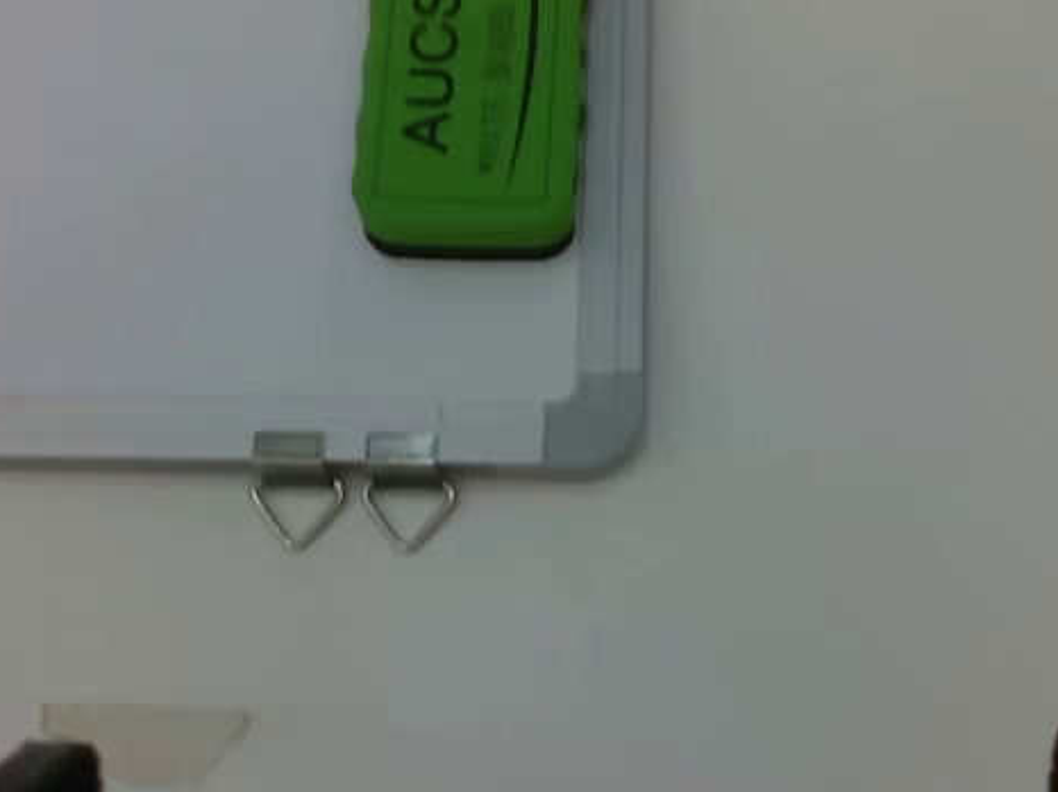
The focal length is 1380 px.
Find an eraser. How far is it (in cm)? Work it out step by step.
Position in the image: (471, 76)
Edge pixels: (364, 74), (584, 85)
Size in pixels = sqrt((584 - 364)**2 + (85 - 74)**2) = 220 px
Actual size ~ 5.9 cm
Depth = focal length * actual size / size in pixels = 1380 * 5.9 / 220 = 37.0 cm
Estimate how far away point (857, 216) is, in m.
0.384
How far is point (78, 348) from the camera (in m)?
0.378
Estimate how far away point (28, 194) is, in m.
0.391
